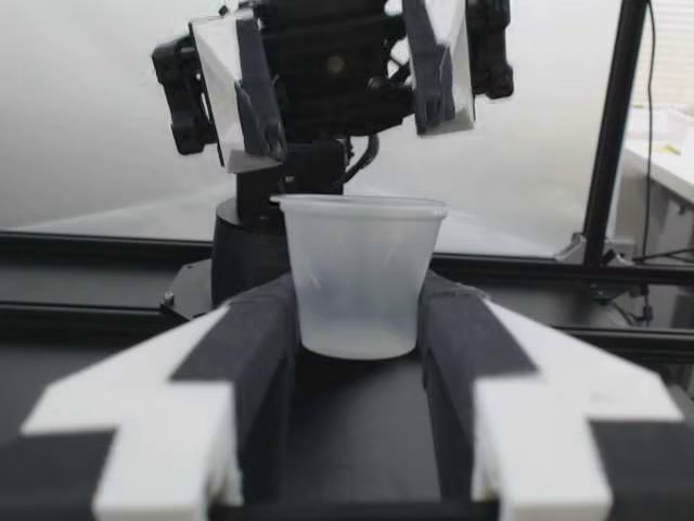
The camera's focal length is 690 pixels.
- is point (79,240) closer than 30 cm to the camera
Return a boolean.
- False
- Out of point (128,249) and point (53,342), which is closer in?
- Point (53,342)
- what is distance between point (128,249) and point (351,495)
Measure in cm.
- 43.8 cm
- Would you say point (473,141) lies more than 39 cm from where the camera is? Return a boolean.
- True
